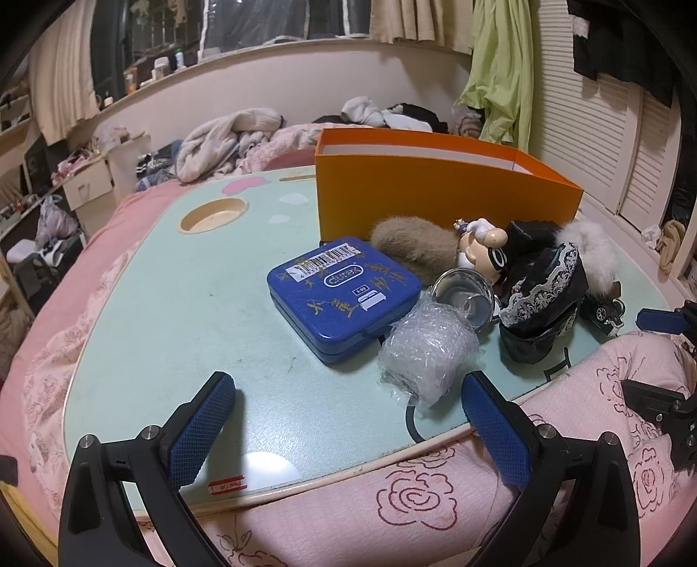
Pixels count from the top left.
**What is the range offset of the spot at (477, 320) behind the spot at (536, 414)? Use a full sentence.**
In this image, the spot at (477, 320) is behind the spot at (536, 414) by roughly 37 mm.

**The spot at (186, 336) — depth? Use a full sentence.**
The image puts the spot at (186, 336) at a depth of 134 mm.

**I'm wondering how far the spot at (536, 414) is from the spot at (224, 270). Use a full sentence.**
The 3D distance between the spot at (224, 270) and the spot at (536, 414) comes to 206 mm.

